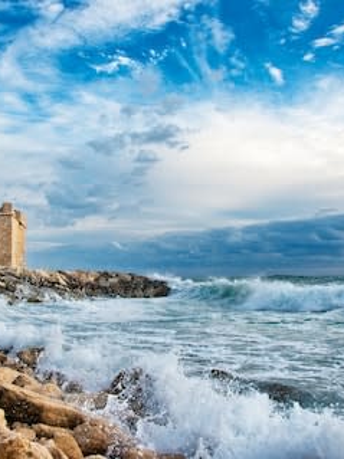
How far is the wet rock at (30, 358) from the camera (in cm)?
781.6
